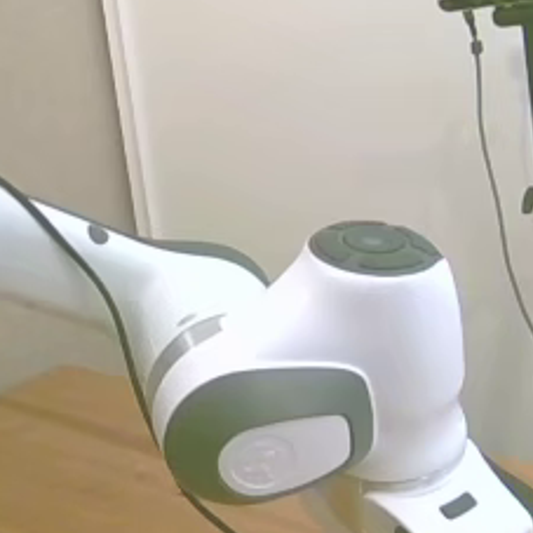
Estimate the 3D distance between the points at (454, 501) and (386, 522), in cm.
3.9
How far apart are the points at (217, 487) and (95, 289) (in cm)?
14.0
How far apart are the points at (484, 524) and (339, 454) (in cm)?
9.6
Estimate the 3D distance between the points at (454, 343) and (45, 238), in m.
0.23
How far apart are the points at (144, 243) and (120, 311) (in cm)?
4.4
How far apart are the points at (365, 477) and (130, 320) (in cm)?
16.4
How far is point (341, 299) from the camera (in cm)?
46.2
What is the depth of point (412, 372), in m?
0.47
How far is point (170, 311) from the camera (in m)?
0.53
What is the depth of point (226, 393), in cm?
45.4
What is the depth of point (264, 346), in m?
0.47
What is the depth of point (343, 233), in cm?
48.9
